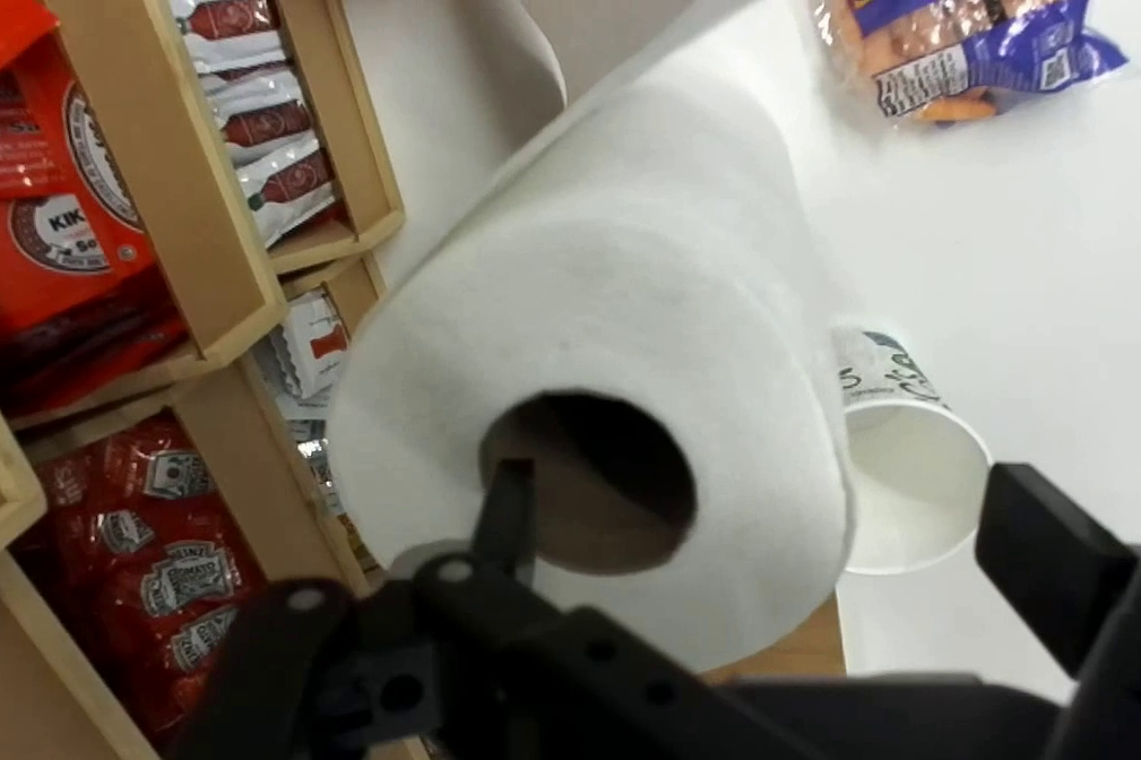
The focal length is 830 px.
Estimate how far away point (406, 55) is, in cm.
40.0
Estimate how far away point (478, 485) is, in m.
0.165
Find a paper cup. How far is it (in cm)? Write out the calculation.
Position in the image: (916, 450)
Edges: (909, 355), (922, 567)
Apparent size = sqrt((922 - 909)^2 + (567 - 355)^2) = 212 px
Physical size: about 9.6 cm
Depth = focal length * physical size / apparent size = 830 * 9.6 / 212 = 37.6 cm
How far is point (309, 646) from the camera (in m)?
0.098
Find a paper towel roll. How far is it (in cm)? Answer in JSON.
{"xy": [615, 295], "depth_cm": 14.3}
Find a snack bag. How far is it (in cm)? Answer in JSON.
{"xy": [951, 54], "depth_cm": 33.2}
